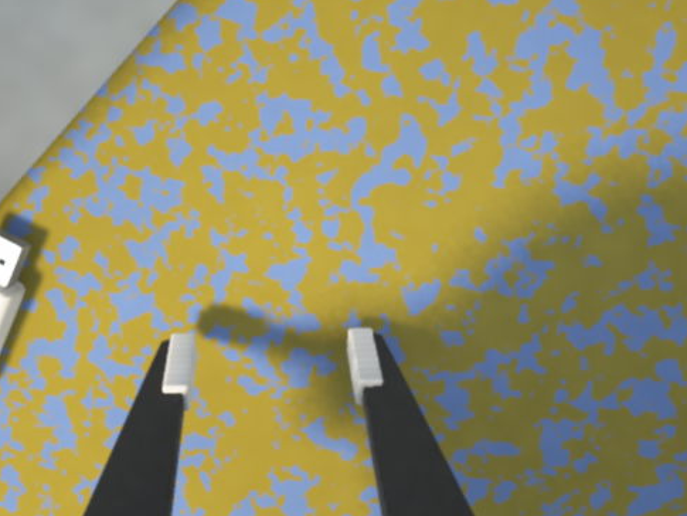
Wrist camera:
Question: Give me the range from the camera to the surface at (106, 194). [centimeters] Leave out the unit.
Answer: 13.7

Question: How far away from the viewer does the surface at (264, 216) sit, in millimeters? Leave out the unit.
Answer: 137

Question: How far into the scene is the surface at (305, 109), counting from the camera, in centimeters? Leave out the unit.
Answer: 13.2

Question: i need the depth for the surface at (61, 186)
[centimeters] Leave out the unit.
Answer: 13.7

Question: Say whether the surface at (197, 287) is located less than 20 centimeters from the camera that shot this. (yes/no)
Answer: Yes

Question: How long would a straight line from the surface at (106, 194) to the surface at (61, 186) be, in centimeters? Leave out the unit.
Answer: 1.2

